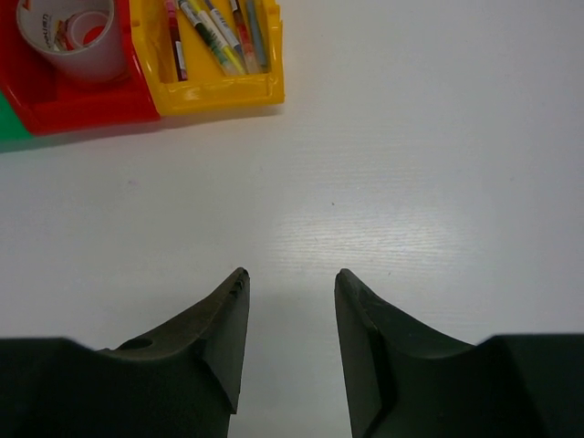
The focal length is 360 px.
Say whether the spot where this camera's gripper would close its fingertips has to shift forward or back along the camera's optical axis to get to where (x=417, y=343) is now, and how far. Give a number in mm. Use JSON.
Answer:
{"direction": "back", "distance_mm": 77}

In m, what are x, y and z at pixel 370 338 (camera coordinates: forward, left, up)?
(0.079, -0.016, -0.026)

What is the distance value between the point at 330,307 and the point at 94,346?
0.218 meters

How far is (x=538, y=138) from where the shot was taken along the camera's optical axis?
0.361 meters

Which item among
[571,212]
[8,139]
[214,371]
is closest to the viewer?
[214,371]

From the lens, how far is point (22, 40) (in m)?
0.312

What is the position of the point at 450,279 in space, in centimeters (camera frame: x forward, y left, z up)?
(33.7, -14.5, -5.5)

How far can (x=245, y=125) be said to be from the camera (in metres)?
0.359

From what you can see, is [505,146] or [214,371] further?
[505,146]

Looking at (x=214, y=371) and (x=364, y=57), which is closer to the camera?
(x=214, y=371)

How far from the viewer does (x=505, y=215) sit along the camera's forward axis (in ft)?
1.140

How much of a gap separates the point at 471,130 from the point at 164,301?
1.128ft

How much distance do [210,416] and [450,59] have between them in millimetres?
407

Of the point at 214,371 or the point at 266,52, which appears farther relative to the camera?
the point at 266,52

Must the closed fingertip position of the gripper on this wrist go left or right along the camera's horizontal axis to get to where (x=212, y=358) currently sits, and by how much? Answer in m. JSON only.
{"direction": "left", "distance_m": 0.017}

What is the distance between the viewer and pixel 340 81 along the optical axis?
36.9cm

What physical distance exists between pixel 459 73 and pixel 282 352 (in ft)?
1.091

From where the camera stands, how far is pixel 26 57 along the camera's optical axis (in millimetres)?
313

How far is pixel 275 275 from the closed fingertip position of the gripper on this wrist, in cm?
18.9

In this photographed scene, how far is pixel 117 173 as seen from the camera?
0.349 metres

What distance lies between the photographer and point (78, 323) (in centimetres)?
32.6

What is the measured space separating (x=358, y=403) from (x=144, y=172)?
0.318 m

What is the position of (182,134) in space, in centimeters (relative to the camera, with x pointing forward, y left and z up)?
(35.7, 11.3, 8.7)

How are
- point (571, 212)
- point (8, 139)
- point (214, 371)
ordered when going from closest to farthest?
point (214, 371), point (8, 139), point (571, 212)

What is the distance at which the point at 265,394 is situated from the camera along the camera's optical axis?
1.045ft

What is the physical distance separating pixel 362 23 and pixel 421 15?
6.5 centimetres

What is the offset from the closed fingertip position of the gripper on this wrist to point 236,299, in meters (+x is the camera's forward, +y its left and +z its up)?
(-0.037, 0.017, -0.001)
